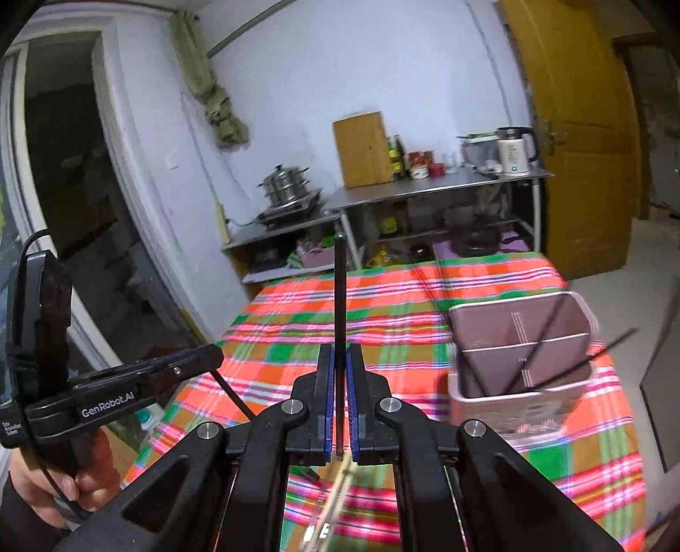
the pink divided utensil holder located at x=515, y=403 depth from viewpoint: 0.17 m
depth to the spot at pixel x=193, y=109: 1.22 m
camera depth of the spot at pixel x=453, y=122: 1.31 m
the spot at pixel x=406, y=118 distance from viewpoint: 1.37 m
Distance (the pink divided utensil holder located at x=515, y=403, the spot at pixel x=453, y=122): 1.61 m
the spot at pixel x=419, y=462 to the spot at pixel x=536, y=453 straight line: 0.28 m
